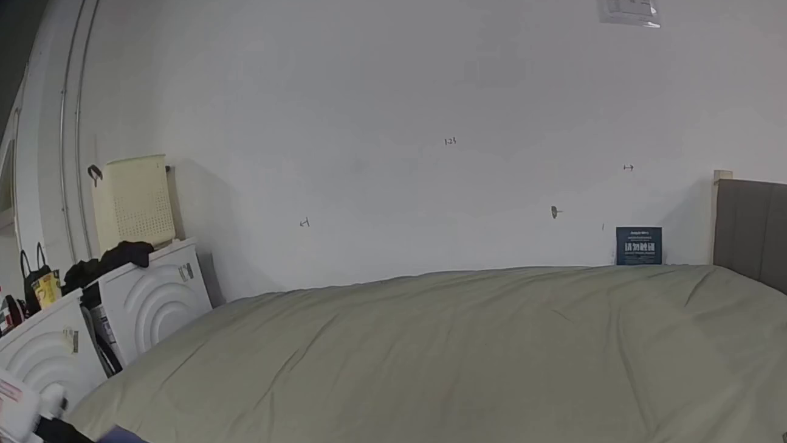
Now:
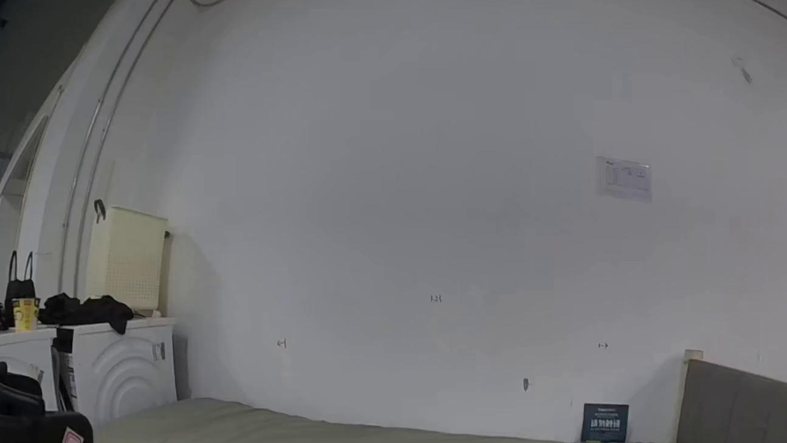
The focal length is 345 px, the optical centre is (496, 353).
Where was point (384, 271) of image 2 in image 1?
[391, 126]
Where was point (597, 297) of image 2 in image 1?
[614, 120]
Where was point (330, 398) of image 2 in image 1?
[360, 262]
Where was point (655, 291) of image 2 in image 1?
[675, 111]
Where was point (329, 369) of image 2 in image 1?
[353, 234]
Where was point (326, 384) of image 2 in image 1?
[354, 249]
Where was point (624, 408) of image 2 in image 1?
[657, 231]
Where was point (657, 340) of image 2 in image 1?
[683, 161]
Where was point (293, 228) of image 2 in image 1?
[291, 113]
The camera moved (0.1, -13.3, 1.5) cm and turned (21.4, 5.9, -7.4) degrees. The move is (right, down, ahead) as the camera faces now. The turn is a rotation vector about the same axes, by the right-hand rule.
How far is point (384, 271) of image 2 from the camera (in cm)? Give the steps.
Same point in image 1: (391, 126)
Lens distortion: too large to triangulate
Estimated depth ~ 119.9 cm
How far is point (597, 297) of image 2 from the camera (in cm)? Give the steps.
Same point in image 1: (614, 120)
Lens distortion: too large to triangulate
Estimated depth ~ 119.8 cm
